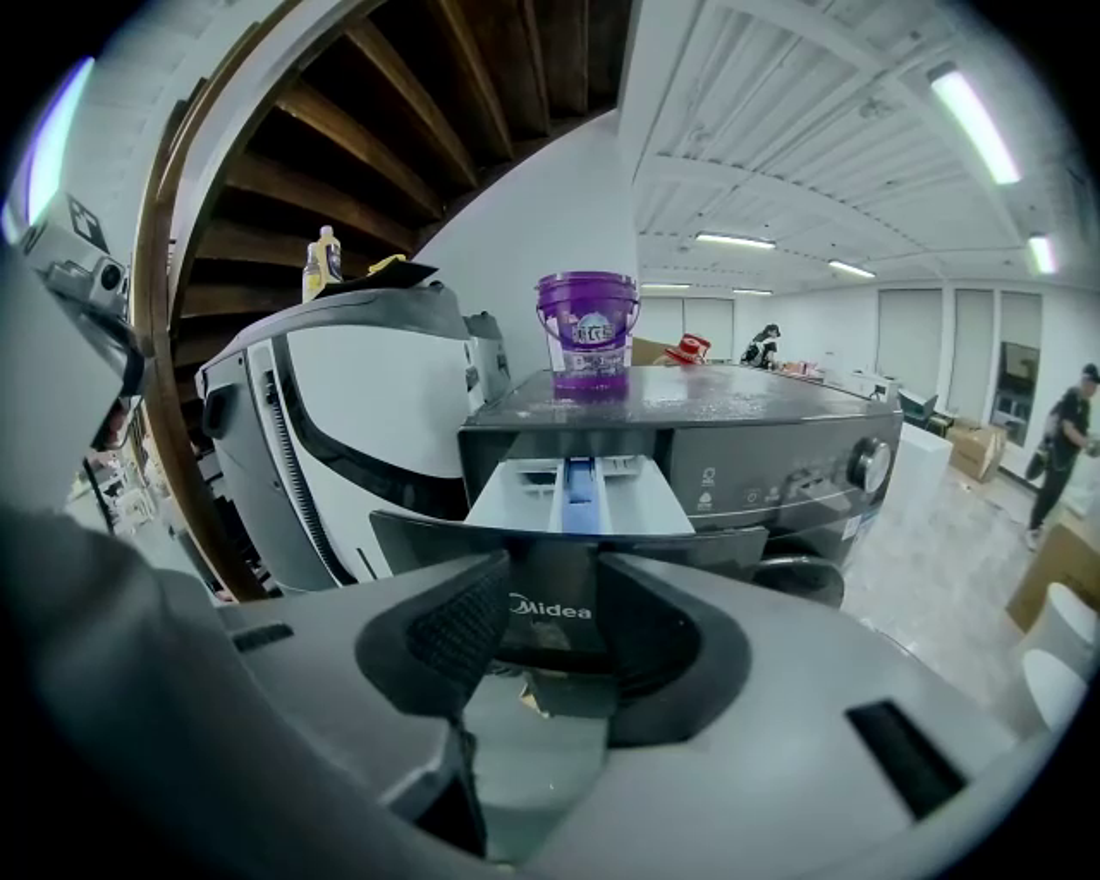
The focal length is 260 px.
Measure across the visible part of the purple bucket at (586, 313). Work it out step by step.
Actual size ≈ 13.5 cm
Opposite edges: (547, 331), (631, 331)
Apparent size = 631 - 547 = 84 px
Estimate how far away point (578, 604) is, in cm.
11.2
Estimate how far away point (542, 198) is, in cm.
131.7
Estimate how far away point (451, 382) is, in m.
0.523
